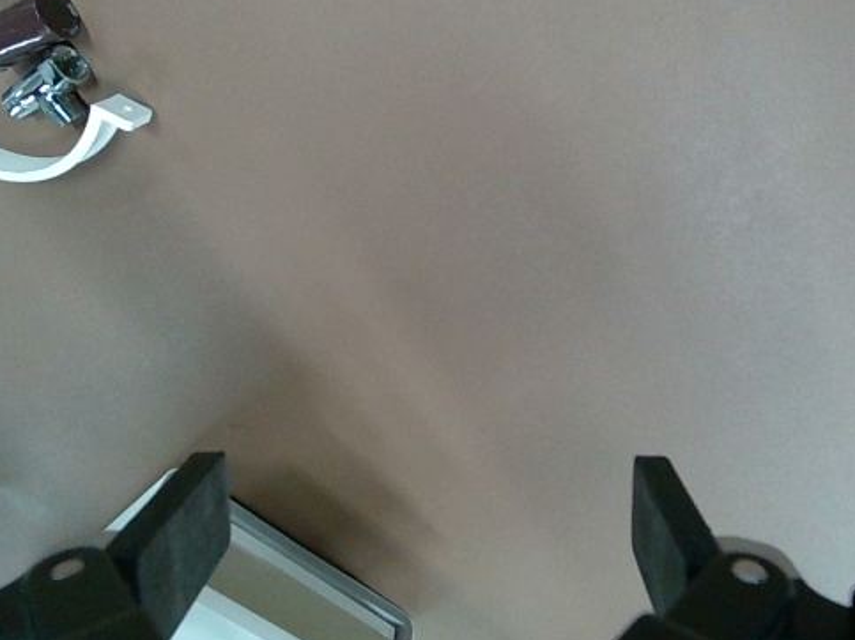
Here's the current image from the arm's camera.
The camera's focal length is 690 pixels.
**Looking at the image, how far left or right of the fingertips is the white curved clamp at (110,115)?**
205 millimeters left

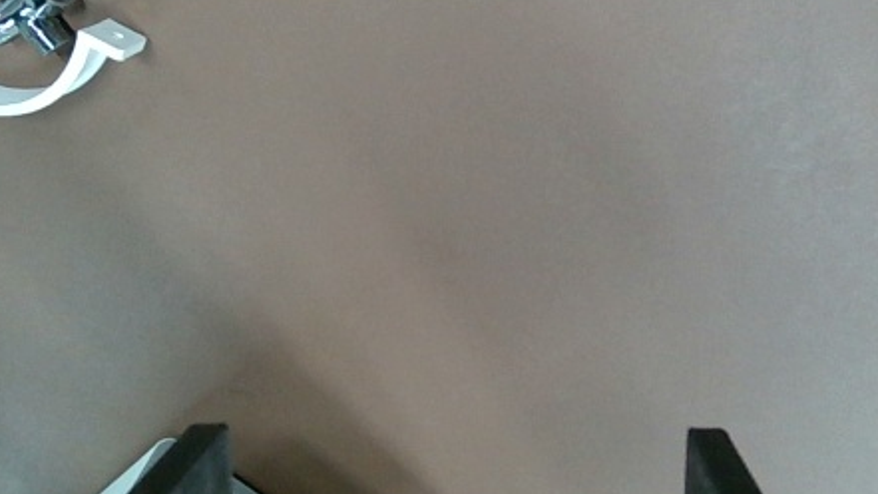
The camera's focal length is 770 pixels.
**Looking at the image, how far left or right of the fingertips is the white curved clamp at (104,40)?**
204 millimeters left

